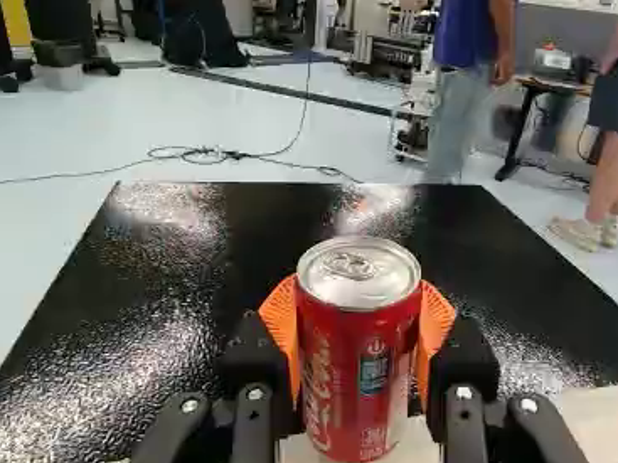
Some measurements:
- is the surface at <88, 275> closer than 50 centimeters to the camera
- Yes
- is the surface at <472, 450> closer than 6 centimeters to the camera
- No
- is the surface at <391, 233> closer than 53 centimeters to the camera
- Yes
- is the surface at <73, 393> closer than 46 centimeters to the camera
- Yes
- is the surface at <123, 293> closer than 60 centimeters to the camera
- Yes
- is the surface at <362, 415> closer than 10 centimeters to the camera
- No
